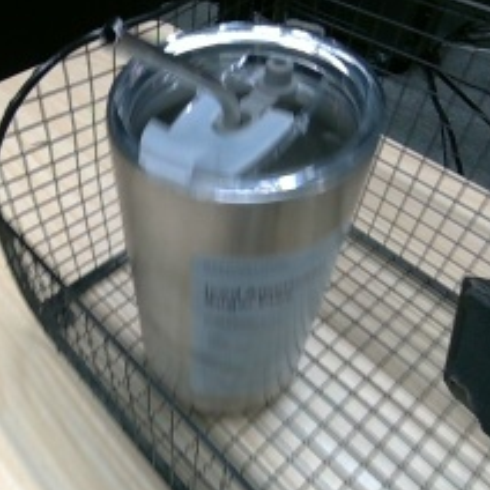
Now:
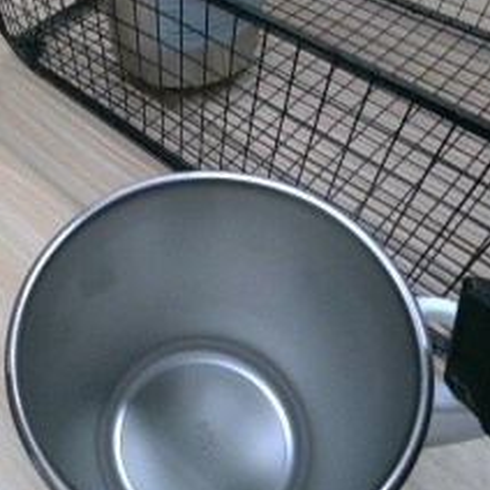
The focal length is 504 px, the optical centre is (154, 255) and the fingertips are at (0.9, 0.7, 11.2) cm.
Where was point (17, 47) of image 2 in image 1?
[43, 316]
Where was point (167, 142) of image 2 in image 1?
[200, 484]
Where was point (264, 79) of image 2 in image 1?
[307, 406]
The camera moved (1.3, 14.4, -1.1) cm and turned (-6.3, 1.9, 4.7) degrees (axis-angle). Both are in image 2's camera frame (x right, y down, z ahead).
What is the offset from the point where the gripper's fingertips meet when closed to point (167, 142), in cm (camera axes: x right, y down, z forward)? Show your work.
Match in image 1: (200, 484)
Lens distortion: small
Without the rotation = (200, 484) rotated by (6.3, -1.9, -4.7) degrees = (197, 416)
Disparity in y = 416 - 142 = 274 px
Pixels from centre = 416 - 255 = 161 px
Depth = (focal length · move down - pixels from centre · move ahead) / disparity = (504 · 14.4 - 161 · (-1.1)) / 274 = (7257.6 - (-177.1)) / 274 = 7434.7 / 274 = 27.1 cm
Right of the camera = (x - centre x) · depth / focal length = (167 - 154) · 27.1 / 504 = 0.7 cm
Down from the camera = (y - centre y) · depth / focal length = (142 - 255) · 27.1 / 504 = -6.1 cm
From the fingertips = (right, down, depth) - fingertips = (0.7, -6.1, 27.1) - (0.9, 0.7, 11.2) = (-0.2, -6.8, 15.9) cm
Would the fingertips close on that exact spot? no
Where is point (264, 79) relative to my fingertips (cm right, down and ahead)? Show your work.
Match in image 1: (307, 406)
Lens distortion: small
Without the rotation = (307, 406) rotated by (6.3, -1.9, -4.7) degrees = (295, 334)
Disparity in y = 334 - 79 = 255 px
Pixels from centre = 334 - 255 = 79 px
Depth = (focal length · move down - pixels from centre · move ahead) / disparity = (504 · 14.4 - 79 · (-1.1)) / 255 = (7257.6 - (-86.9)) / 255 = 7344.5 / 255 = 28.8 cm
Right of the camera = (x - centre x) · depth / focal length = (264 - 154) · 28.8 / 504 = 6.3 cm
Down from the camera = (y - centre y) · depth / focal length = (79 - 255) · 28.8 / 504 = -10.1 cm
From the fingertips = (right, down, depth) - fingertips = (6.3, -10.1, 28.8) - (0.9, 0.7, 11.2) = (5.4, -10.8, 17.6) cm
Would the fingertips close on that exact spot? no
